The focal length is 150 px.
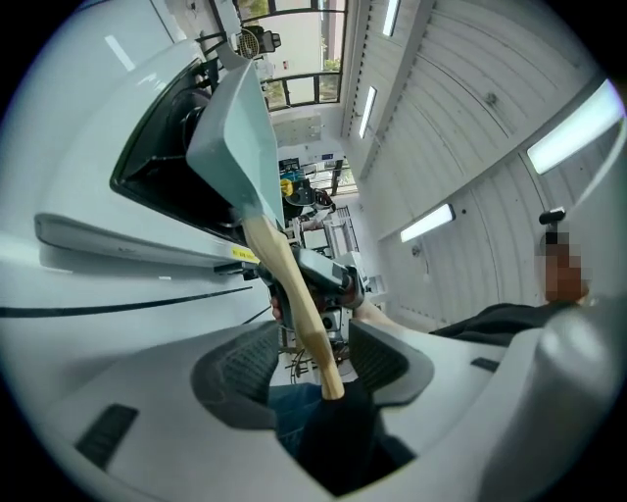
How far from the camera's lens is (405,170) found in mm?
2120

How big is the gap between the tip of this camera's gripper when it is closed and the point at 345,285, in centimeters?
9.1

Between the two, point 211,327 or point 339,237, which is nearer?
point 211,327

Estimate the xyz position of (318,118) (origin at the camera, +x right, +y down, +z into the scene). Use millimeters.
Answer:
(133, -3161, 2854)

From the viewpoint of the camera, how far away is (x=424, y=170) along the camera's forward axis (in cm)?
171.4

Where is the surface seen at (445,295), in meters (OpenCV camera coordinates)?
(1.972, 0.684, 1.732)

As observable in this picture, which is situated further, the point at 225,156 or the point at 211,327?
the point at 211,327

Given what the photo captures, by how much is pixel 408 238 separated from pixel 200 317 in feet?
8.320

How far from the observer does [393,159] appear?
7.616 ft

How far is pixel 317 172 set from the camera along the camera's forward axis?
3814 mm

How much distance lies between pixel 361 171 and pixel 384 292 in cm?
305.0

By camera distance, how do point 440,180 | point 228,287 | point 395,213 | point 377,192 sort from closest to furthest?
1. point 228,287
2. point 440,180
3. point 395,213
4. point 377,192

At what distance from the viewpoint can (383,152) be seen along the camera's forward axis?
253.5 centimetres

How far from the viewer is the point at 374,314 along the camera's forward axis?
0.758ft

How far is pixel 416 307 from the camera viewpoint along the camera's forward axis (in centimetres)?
240.5

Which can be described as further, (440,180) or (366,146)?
(366,146)

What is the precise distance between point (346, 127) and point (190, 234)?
4788mm

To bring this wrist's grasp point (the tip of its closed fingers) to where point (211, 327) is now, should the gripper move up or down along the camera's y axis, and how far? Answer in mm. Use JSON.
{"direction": "down", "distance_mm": 62}

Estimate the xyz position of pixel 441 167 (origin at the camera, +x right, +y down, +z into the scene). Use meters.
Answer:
(1.669, -1.083, 1.423)

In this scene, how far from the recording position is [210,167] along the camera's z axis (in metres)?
0.071

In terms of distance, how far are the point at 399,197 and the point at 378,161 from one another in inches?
40.54

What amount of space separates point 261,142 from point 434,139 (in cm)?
242.6

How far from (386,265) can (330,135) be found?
386.8 cm

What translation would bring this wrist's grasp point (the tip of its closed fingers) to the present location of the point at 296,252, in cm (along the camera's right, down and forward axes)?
(-2.6, -5.1, 4.4)

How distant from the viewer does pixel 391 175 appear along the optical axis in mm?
2522

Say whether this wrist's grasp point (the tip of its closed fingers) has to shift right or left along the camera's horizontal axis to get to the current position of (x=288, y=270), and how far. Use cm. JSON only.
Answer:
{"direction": "left", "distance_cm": 2.5}

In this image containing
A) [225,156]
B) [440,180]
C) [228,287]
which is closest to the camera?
[225,156]
